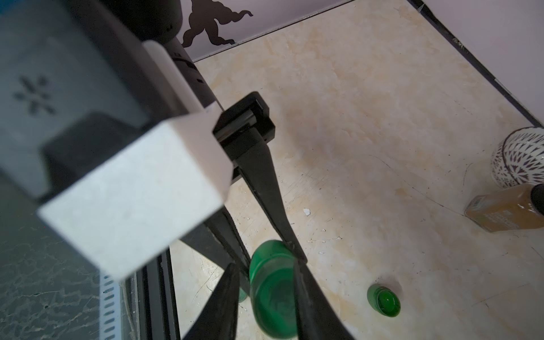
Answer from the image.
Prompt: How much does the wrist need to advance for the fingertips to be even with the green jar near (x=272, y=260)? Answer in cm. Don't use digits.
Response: one centimetre

